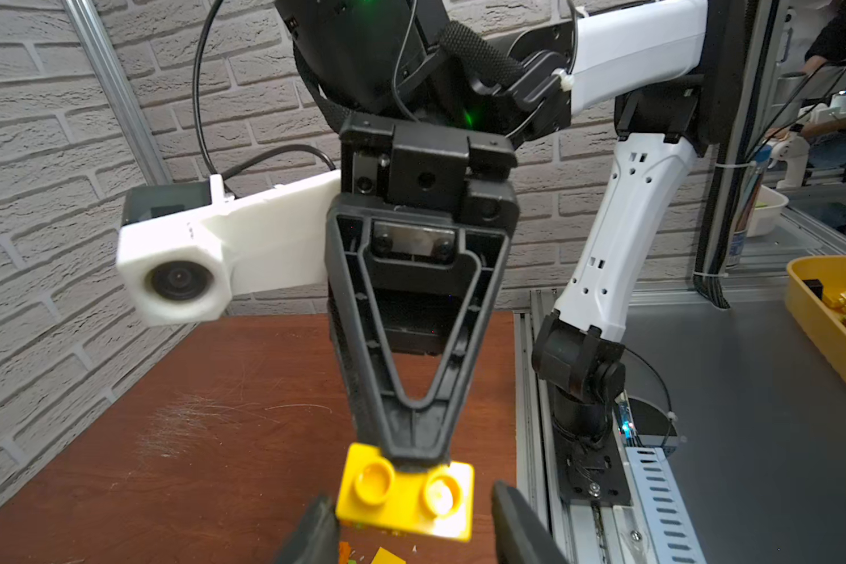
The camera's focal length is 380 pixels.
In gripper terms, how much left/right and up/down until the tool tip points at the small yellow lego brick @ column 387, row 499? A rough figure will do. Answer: 7 millimetres to the left; 6 millimetres up
